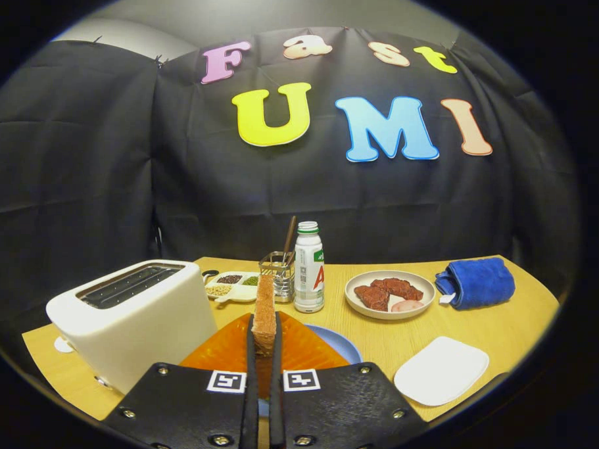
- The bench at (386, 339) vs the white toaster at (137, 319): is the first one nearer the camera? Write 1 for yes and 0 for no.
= 0
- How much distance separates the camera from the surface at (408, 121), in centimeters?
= 62.6
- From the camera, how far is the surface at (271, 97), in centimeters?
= 68.3
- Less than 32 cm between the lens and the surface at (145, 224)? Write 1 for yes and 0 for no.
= 0
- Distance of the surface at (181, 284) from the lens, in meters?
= 0.208
